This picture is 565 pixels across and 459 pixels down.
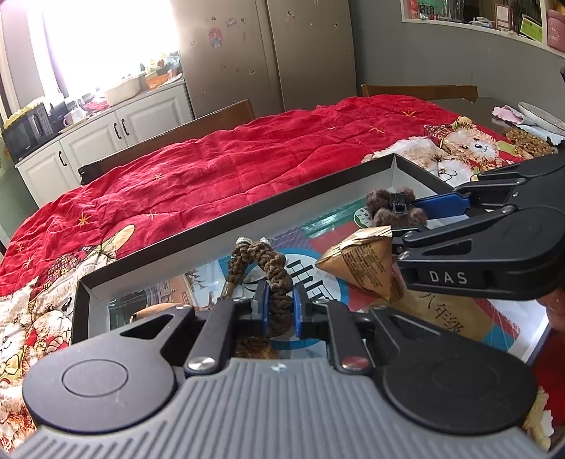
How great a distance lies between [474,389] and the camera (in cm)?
3.9

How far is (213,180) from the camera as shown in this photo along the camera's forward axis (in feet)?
1.084

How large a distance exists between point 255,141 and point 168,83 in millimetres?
1312

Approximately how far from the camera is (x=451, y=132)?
35.6cm

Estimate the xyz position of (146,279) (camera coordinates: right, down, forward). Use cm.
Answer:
(-11.0, 4.5, 19.4)

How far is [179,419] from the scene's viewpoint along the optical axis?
0.038 meters

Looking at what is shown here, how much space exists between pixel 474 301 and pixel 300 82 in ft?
4.393

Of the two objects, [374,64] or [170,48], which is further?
[170,48]

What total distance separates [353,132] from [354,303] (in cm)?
30.1

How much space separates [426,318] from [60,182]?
2.016 meters

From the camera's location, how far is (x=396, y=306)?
0.161 metres

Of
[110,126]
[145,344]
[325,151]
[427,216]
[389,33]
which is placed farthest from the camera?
[110,126]

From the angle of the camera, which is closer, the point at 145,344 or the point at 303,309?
the point at 145,344

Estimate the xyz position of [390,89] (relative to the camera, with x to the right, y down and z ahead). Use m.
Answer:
(0.307, -0.374, 0.615)

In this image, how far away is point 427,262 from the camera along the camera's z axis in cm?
10.7

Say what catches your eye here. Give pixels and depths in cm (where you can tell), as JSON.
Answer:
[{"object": "braided brown hair tie", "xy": [263, 263]}, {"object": "gold triangular packet", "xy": [360, 265], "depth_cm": 15.7}]

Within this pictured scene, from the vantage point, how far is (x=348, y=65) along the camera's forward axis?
1.241m

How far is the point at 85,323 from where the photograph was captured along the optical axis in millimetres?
150
